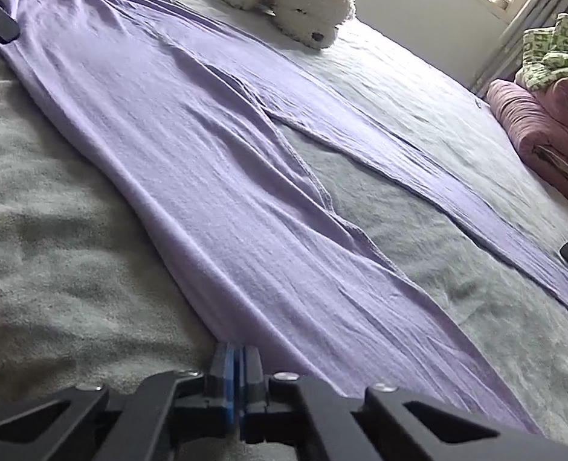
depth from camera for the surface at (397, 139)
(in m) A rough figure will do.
0.49 m or so.
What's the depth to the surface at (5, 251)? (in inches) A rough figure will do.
6 in or so.
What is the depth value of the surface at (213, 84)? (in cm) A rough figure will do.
34 cm, roughly.
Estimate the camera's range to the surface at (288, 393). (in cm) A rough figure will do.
Looks like 10 cm.
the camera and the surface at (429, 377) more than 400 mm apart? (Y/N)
N
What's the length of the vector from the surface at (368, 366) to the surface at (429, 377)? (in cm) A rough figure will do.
Looks like 4 cm.
